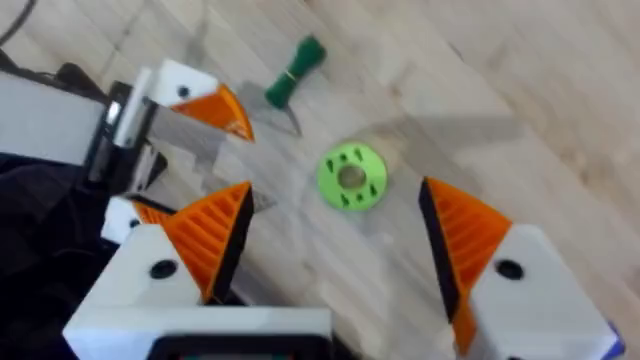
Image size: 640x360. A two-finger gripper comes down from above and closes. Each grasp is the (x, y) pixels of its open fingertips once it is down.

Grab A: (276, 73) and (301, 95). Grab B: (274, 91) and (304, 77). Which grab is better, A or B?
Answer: A

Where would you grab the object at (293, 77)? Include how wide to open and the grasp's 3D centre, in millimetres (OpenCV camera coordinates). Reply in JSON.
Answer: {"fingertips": [[283, 64], [307, 84]], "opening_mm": 41, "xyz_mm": [-37, -130, 474]}

